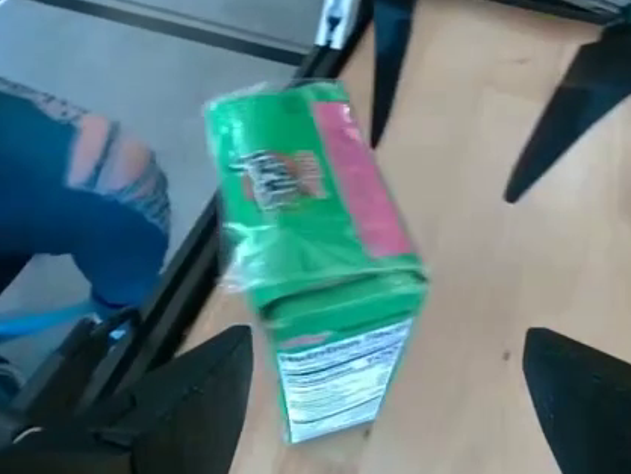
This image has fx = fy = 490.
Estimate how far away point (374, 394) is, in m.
0.162
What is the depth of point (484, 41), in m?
0.364
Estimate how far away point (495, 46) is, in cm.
36.0
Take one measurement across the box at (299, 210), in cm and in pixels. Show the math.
Actual span: about 11.3 cm
Endpoints: (253, 90), (377, 410)
Span in the image = sqrt((377 - 253)^2 + (410 - 90)^2) = 343 px
